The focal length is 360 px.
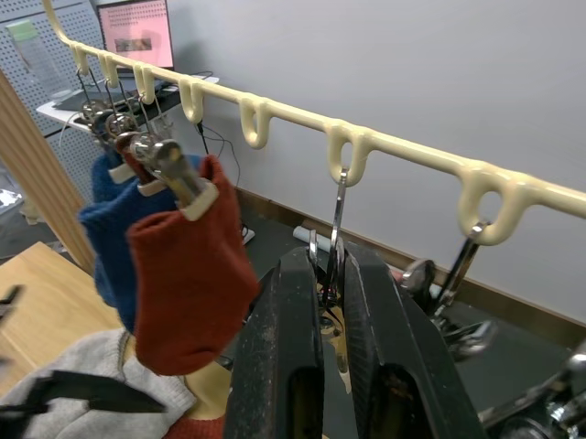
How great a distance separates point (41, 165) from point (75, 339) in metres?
0.214

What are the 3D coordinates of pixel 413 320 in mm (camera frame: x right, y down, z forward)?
(23, 20, 69)

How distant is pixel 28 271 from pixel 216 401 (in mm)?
381

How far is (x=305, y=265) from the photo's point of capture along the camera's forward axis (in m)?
0.084

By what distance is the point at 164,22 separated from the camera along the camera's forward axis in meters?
1.075

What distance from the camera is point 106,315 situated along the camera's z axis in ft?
1.481

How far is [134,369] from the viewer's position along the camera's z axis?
0.382 meters

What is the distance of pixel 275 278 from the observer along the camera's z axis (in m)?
0.083

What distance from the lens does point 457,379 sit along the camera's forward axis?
6.1cm

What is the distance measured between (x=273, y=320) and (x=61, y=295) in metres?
0.523

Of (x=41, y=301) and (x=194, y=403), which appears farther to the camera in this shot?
(x=41, y=301)

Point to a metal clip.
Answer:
(335, 230)

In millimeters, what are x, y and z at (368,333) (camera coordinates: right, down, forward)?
(14, 22, 67)

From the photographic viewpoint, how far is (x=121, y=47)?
1199mm

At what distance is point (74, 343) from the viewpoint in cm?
40.8
